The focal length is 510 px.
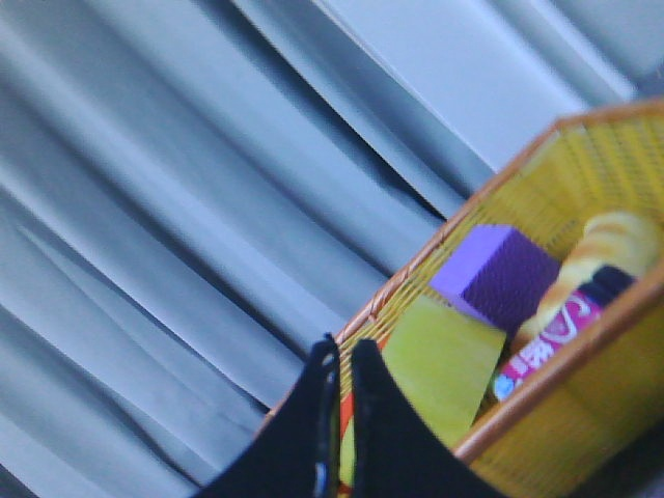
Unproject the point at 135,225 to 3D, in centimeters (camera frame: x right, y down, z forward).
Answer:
(-26.0, -1.6, 66.2)

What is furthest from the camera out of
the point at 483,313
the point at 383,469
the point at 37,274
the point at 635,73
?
the point at 37,274

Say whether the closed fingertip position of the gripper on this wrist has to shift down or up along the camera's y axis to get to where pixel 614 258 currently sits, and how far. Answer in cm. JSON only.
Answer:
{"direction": "up", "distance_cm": 2.2}

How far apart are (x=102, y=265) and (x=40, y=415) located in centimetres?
23.8

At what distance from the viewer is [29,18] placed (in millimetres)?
596

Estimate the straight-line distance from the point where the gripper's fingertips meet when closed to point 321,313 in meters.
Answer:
0.544

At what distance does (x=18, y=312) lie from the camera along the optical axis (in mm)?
644

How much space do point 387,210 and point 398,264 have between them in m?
0.076

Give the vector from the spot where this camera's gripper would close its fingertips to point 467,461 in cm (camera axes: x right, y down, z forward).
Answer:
(4.9, 5.2, 7.5)

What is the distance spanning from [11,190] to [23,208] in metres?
0.026

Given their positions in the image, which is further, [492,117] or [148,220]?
[148,220]

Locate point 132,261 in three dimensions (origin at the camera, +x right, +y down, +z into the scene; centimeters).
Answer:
(-25.6, 3.0, 64.1)

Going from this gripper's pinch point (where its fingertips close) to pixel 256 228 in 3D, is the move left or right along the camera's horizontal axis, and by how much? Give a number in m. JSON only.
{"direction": "left", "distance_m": 0.100}

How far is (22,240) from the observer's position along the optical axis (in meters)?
0.654

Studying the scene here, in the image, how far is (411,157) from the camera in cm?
62.3

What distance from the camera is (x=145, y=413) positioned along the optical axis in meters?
0.663

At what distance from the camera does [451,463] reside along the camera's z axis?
0.068 meters

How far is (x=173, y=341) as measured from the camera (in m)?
0.664

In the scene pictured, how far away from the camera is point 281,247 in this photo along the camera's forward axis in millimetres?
641

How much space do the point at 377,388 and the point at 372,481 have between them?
25mm

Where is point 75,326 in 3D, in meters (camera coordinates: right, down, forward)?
(-0.331, 0.112, 0.650)

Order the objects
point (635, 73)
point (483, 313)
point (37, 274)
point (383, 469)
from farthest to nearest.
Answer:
point (37, 274) > point (635, 73) > point (483, 313) > point (383, 469)

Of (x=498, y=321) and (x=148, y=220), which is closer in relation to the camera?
(x=498, y=321)

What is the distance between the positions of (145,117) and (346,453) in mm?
606

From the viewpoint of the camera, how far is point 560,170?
16.53 inches

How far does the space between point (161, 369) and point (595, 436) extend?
56.8cm

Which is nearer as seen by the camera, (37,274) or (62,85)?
(62,85)
